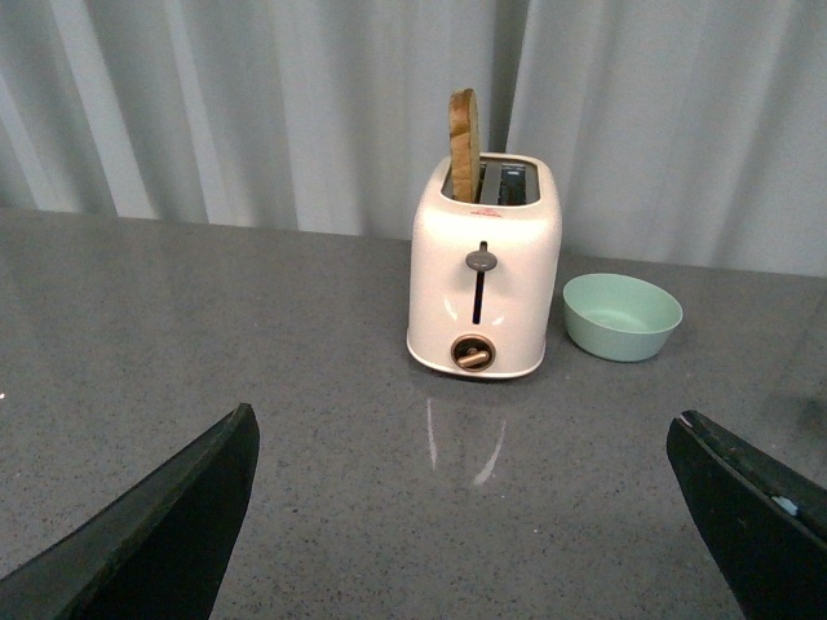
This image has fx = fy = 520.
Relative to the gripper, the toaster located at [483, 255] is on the right.
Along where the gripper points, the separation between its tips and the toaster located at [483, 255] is 28.6 cm.
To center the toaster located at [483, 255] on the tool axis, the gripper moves 4.6 cm right and 8.6 cm down.
